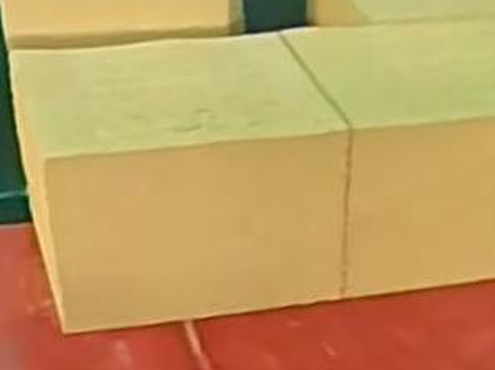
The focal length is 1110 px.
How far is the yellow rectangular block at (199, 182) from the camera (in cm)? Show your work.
Endpoints: (24, 178), (347, 178)
Actual size ≈ 18.8 cm
Size in the image = 347 - 24 = 323 px
Distance = focal length × actual size / size in the image = 1110 × 18.8 / 323 = 64.6 cm
